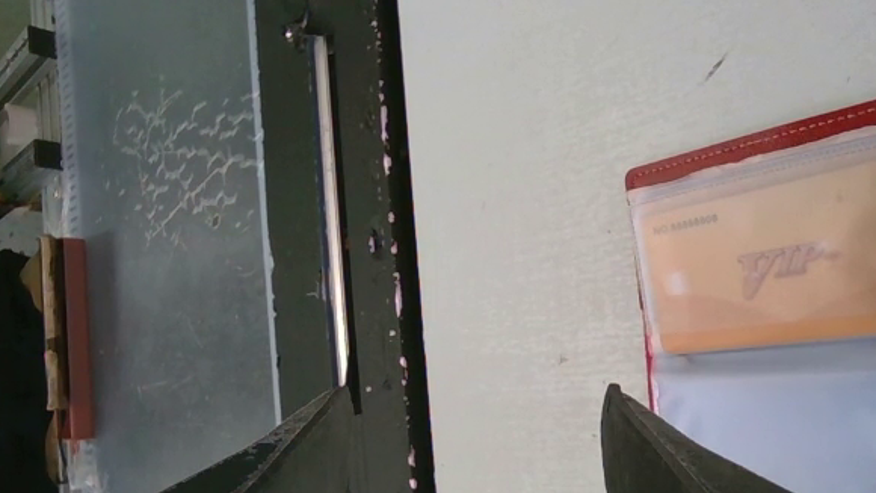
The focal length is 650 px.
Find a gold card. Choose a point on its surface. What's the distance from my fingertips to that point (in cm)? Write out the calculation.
Where the fingertips would meet: at (474, 407), depth ≈ 14.9 cm
Gold card: at (775, 260), depth ≈ 22.5 cm
Forward = object depth − fingertip depth = 22.5 − 14.9 = 7.6 cm
Right of the fingertips ≈ 10.3 cm
Down from the fingertips ≈ -4.2 cm
Straight-line distance = √(forward² + right² + down²) = √(7.6² + 10.3² + (-4.2)²) = 13.5 cm
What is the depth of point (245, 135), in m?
0.453
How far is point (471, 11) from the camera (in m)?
0.326
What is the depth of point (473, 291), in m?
0.330
